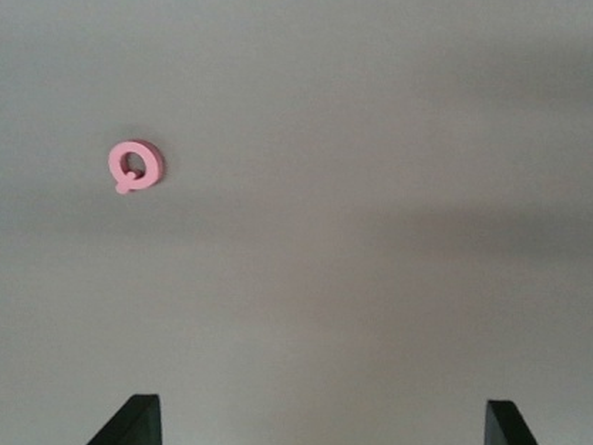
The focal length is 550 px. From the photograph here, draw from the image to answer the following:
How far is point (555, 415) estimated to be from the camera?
39.4 cm

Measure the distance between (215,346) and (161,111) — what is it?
176mm

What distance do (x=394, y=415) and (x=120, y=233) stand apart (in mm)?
242

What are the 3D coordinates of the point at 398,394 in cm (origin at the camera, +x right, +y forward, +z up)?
(7.8, 41.0, -13.0)

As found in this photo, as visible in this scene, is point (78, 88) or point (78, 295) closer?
point (78, 88)

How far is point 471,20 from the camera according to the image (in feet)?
0.97

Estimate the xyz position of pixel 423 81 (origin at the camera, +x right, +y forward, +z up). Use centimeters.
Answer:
(7.4, 31.5, 8.2)

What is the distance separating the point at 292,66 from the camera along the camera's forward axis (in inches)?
12.84

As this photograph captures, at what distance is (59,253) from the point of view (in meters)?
0.41

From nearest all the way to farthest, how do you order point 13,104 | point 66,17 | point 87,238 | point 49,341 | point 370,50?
1. point 370,50
2. point 66,17
3. point 13,104
4. point 87,238
5. point 49,341

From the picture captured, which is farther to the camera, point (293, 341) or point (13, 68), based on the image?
point (293, 341)

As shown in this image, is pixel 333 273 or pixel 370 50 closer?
pixel 370 50

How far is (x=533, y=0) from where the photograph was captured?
0.941ft

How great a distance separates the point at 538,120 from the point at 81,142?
0.29m

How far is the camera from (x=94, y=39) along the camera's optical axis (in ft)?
1.12

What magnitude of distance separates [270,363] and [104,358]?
130 mm

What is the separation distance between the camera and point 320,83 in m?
0.33

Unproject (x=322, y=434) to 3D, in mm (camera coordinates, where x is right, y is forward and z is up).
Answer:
(21, 438, -168)

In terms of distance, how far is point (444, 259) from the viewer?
35.9 cm

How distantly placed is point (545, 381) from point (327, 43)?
281 mm

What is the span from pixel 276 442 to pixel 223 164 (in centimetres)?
23.5

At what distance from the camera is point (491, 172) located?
0.33 m

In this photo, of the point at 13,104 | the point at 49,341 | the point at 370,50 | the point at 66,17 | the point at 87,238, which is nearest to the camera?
the point at 370,50
